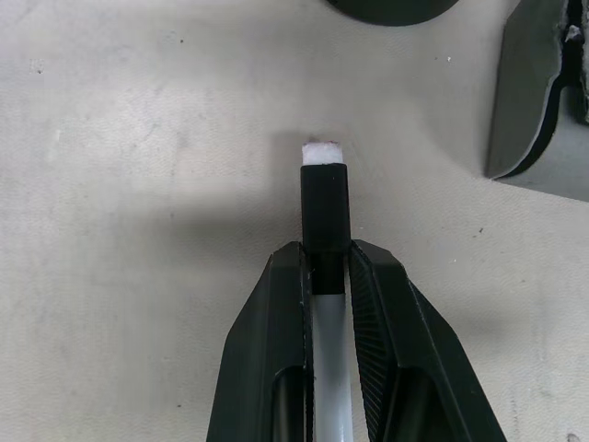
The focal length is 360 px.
### What's the distance to the black-capped marker near (324, 208) from the camera position, in millimeters?
95

### Range to the spot at pixel (142, 152), in millimeters?
106

### The spot at pixel (155, 398) is how far from the camera, in millimeters?
100

### Is the spot at pixel (360, 342) farther from the camera than the spot at pixel (192, 131), or is it the other way around?
spot at pixel (192, 131)

### At what distance from the camera does the spot at pixel (351, 207) appear, in millimeters?
106

